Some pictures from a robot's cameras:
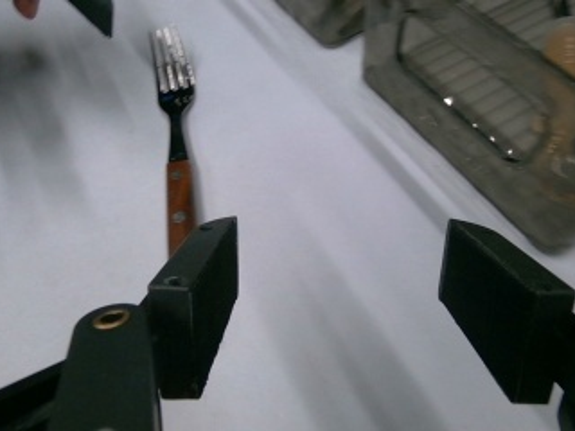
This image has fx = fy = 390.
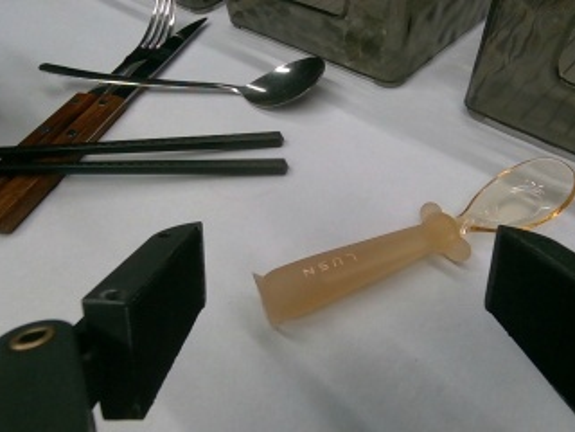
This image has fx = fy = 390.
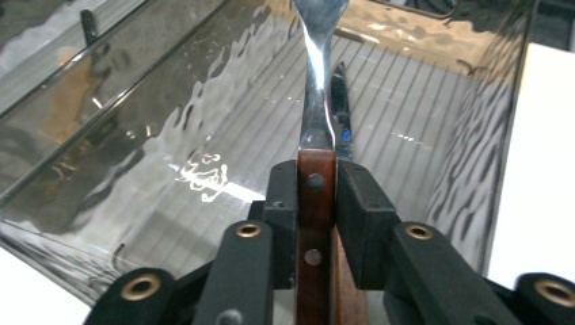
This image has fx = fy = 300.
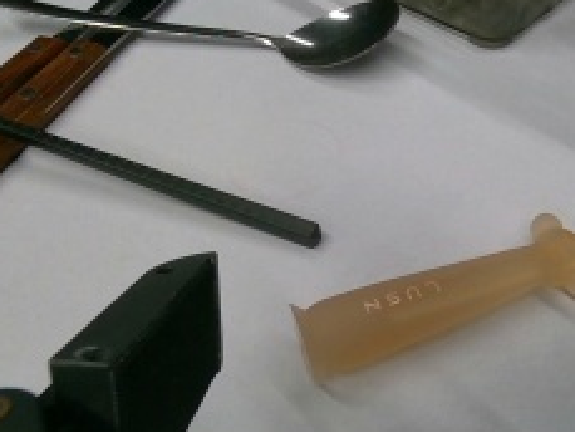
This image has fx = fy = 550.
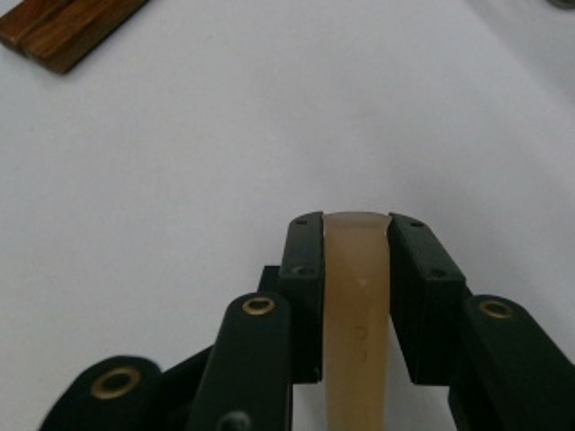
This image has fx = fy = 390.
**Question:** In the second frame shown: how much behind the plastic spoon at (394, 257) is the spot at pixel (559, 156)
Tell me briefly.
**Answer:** by 3.2 centimetres

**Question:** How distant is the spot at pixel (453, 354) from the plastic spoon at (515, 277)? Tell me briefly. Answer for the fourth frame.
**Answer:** About 2.6 centimetres apart.

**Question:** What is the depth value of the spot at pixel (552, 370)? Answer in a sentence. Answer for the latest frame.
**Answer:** Its depth is about 5.0 centimetres.

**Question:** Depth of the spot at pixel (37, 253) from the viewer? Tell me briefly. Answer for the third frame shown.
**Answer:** Roughly 9.8 centimetres.

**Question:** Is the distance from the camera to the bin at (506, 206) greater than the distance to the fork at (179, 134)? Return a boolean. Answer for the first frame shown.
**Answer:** false

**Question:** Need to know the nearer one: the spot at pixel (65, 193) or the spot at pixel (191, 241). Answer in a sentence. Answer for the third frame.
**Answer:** The spot at pixel (65, 193) is closer to the camera.

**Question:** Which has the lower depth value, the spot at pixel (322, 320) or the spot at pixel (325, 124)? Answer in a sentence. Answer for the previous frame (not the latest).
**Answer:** I'd say the spot at pixel (322, 320).

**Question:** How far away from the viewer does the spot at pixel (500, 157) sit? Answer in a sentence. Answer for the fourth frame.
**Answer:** Its depth is about 17.1 centimetres.

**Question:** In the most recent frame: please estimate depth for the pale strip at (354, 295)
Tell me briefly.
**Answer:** About 8.2 centimetres from the camera.

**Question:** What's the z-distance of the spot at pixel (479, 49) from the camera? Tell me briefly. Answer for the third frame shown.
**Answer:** Estimated at 22.8 centimetres.

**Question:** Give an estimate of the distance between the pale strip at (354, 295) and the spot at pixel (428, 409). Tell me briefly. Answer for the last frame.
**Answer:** About 5.0 centimetres apart.

